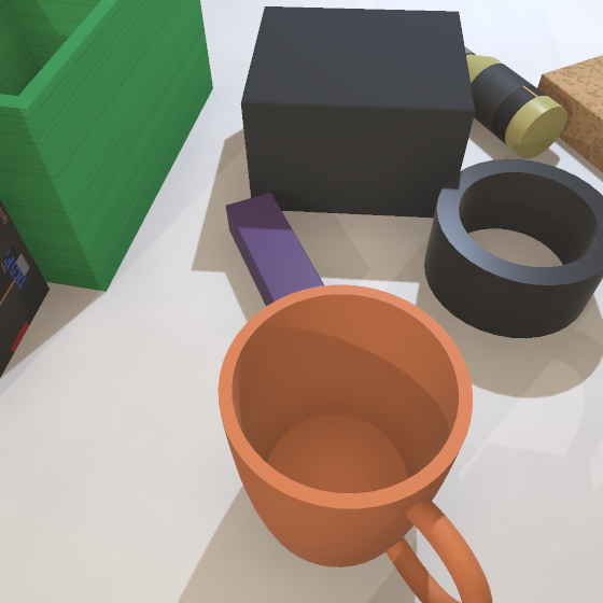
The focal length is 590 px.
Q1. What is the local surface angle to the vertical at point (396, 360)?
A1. 2°

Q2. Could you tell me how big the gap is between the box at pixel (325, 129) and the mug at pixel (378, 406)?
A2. 142 mm

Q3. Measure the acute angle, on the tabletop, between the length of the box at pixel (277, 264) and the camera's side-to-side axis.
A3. 67°

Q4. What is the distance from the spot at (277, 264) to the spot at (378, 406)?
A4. 105 mm

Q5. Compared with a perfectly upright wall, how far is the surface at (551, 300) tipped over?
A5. 0°

